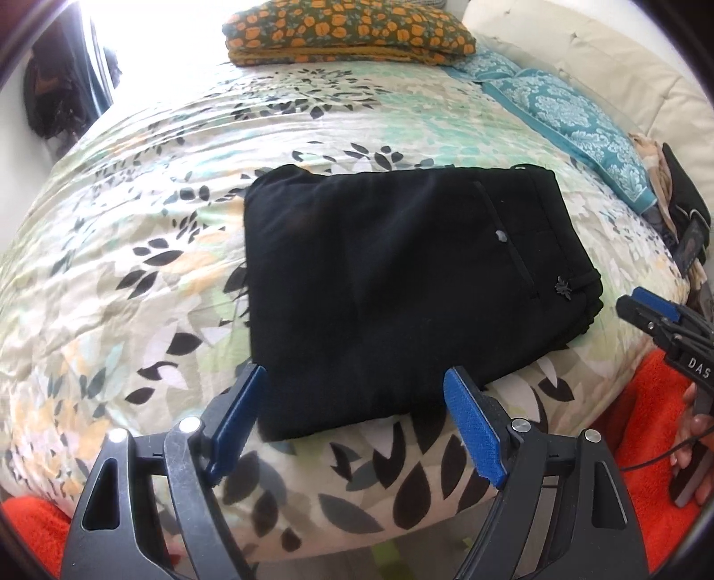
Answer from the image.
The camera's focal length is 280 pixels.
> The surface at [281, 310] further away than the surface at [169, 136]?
No
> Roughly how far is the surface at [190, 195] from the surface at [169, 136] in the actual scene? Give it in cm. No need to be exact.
26cm
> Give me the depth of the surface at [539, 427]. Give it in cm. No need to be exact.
17cm
